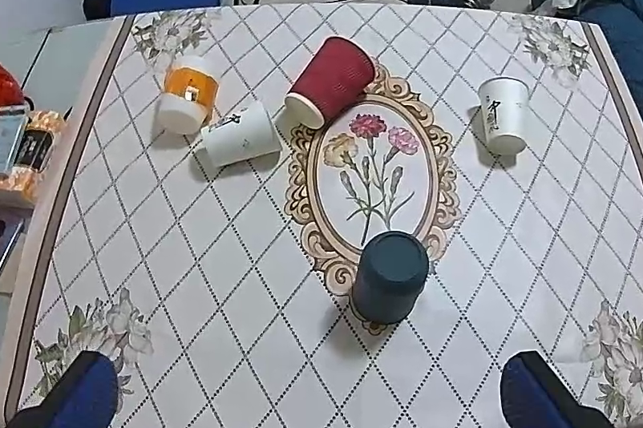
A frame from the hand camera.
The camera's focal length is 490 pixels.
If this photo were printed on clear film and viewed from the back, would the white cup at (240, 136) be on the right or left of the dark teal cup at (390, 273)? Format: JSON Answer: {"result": "right"}
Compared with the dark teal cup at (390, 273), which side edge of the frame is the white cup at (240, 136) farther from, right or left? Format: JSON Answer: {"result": "right"}
